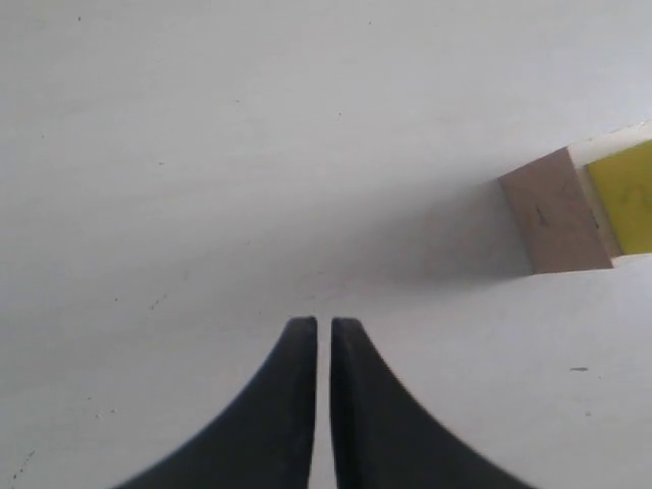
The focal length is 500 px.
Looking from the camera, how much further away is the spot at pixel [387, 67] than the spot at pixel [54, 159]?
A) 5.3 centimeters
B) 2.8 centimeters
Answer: A
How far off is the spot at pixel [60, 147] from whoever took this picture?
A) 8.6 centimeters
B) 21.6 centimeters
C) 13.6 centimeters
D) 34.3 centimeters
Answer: D
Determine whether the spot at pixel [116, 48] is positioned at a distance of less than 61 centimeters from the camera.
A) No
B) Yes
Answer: B
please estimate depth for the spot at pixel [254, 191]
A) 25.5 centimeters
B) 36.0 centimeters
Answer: B
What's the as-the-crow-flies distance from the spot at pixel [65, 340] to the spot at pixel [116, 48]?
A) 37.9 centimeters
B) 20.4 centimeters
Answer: B
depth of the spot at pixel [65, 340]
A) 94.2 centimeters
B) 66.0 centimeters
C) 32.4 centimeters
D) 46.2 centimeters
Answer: C
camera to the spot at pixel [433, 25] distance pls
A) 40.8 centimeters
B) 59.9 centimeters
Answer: A
